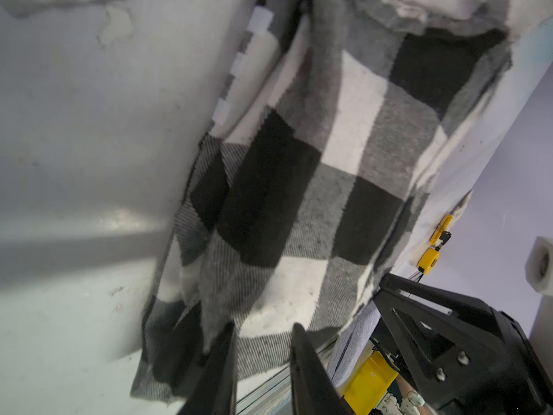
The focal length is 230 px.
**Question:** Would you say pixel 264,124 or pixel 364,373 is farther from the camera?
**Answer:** pixel 364,373

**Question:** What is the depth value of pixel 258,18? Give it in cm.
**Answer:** 7.2

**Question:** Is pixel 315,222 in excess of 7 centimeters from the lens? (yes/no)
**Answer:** yes

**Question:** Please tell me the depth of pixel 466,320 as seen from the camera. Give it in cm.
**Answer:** 20.3

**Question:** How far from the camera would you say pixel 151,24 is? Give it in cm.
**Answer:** 6.3

